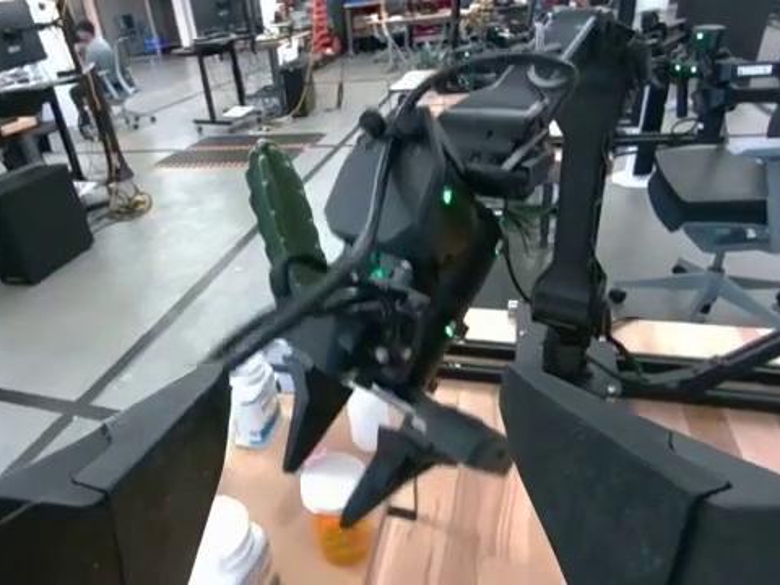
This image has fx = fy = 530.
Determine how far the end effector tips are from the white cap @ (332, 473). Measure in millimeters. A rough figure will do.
263
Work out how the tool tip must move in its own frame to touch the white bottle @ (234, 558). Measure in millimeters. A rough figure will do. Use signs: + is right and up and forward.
(-63, -180, 127)
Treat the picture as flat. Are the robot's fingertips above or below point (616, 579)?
above
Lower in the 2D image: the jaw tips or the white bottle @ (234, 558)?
the white bottle @ (234, 558)
